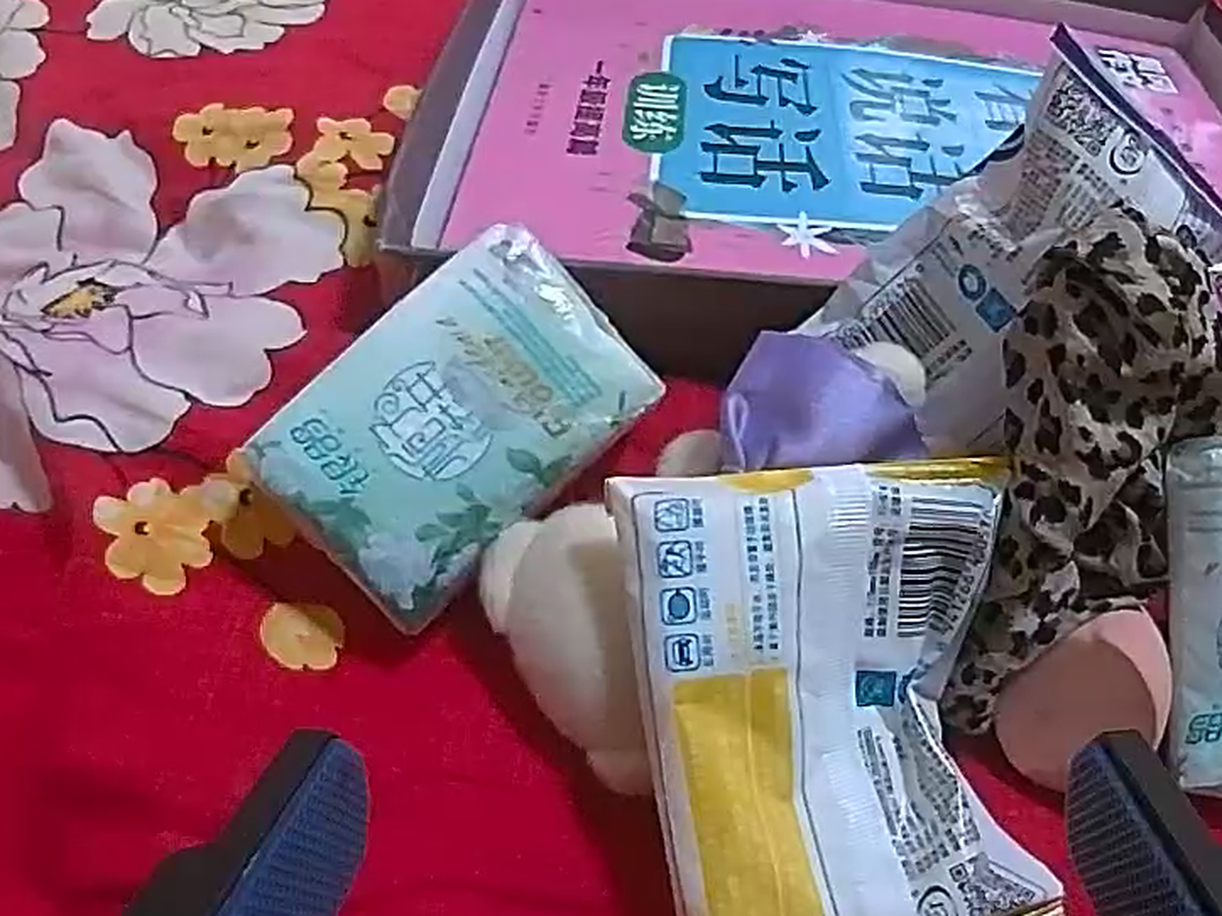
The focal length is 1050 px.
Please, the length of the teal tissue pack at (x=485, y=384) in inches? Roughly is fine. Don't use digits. Three inches
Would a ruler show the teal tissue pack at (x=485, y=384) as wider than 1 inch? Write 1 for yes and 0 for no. 1
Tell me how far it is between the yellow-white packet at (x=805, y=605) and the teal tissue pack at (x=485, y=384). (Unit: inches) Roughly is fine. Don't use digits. Three inches
